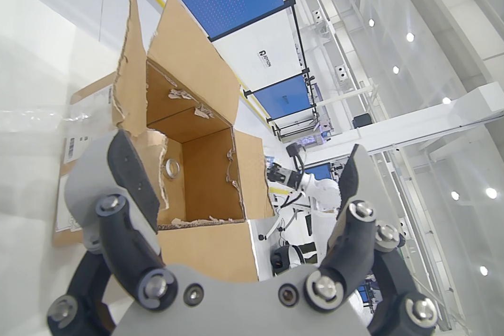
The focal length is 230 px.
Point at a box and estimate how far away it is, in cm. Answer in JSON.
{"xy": [198, 152], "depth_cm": 60.2}
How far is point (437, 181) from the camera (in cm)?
672.1
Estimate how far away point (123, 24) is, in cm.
147.9
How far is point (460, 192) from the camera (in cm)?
623.2
